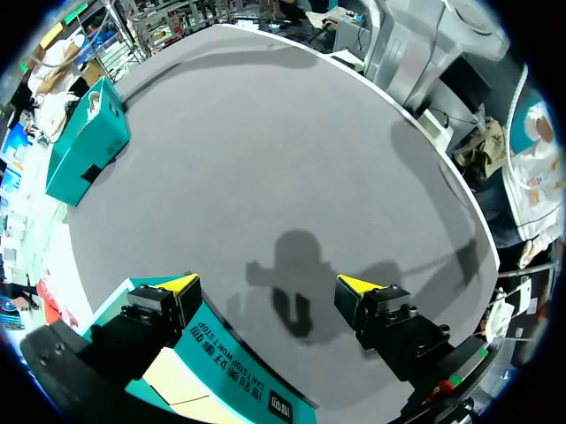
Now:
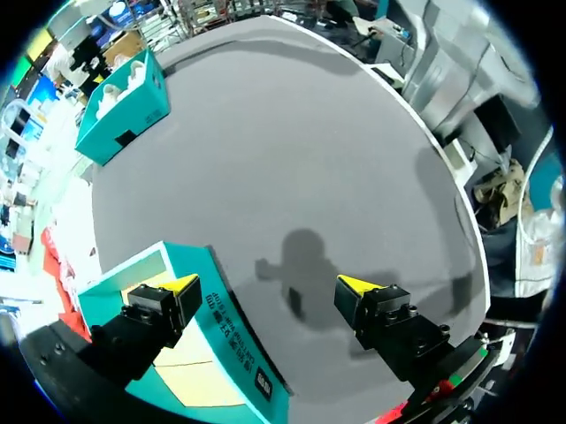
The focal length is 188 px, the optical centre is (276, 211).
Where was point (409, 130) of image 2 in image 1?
[378, 109]
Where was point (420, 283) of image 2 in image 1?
[422, 265]
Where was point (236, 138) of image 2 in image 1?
[199, 152]
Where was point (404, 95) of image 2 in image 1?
[367, 77]
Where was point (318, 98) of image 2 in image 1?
[279, 95]
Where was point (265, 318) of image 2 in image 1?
[265, 337]
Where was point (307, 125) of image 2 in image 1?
[270, 124]
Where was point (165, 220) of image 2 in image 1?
[142, 251]
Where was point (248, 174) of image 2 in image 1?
[216, 187]
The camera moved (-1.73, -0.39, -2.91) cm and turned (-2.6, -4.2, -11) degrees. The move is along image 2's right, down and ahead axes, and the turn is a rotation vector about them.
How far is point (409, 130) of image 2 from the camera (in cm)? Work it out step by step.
In image 1: (378, 109)
Lens distortion: too large to triangulate
Estimated depth: about 36.8 cm
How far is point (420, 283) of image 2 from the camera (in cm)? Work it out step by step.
In image 1: (422, 265)
Lens distortion: too large to triangulate
Estimated depth: about 28.6 cm
